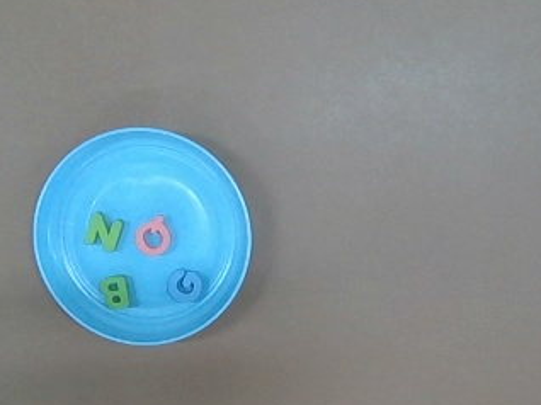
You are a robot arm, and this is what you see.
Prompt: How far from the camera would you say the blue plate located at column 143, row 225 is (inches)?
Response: Somewhere near 24.2 in.

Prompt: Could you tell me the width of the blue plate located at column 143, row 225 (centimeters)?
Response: Around 19.7 cm, I'd say.

